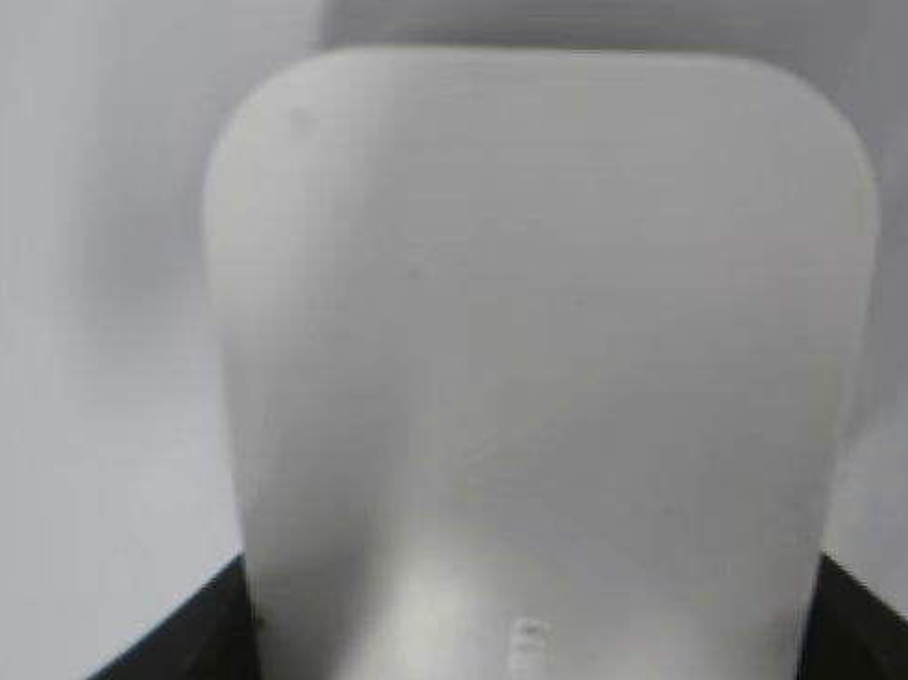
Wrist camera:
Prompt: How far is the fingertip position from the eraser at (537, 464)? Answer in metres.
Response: Roughly 0.034 m

